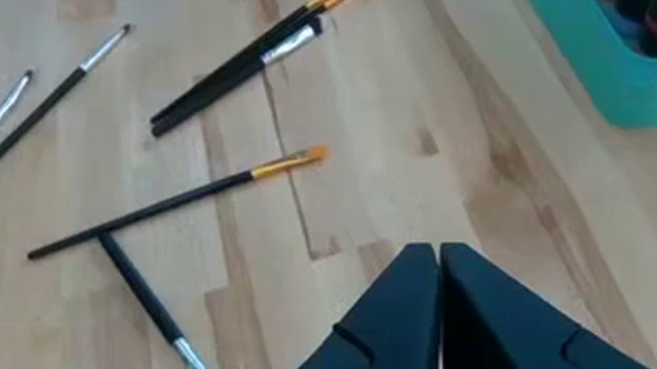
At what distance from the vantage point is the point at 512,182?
0.371 meters

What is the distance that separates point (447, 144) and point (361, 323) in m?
0.324

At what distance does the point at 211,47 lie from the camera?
1.512 feet

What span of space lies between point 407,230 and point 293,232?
0.061m

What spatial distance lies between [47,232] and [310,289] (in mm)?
155

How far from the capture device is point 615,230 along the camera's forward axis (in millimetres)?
346

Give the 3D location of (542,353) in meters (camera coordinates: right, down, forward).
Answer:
(0.022, 0.017, 0.069)

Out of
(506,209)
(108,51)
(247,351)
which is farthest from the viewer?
(108,51)

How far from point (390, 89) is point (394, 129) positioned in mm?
31

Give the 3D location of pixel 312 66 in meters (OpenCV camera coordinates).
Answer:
(-0.009, -0.076, 0.439)

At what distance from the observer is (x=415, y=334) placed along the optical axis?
0.241 ft

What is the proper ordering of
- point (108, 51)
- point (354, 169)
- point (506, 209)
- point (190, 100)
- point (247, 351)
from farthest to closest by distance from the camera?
1. point (108, 51)
2. point (190, 100)
3. point (354, 169)
4. point (506, 209)
5. point (247, 351)

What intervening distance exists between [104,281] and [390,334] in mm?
324

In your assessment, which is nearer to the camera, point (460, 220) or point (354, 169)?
point (460, 220)

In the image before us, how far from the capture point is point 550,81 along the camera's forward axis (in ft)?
1.340

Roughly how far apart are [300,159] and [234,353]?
0.382 ft

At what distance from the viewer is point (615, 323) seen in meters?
0.319

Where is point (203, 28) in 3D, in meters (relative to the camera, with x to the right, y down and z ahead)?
(-0.084, -0.107, 0.471)

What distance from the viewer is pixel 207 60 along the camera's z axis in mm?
454

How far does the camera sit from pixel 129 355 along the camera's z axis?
345mm

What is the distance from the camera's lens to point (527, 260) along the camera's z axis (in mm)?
344

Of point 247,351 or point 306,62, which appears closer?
point 247,351

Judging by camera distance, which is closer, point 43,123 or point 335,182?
point 335,182
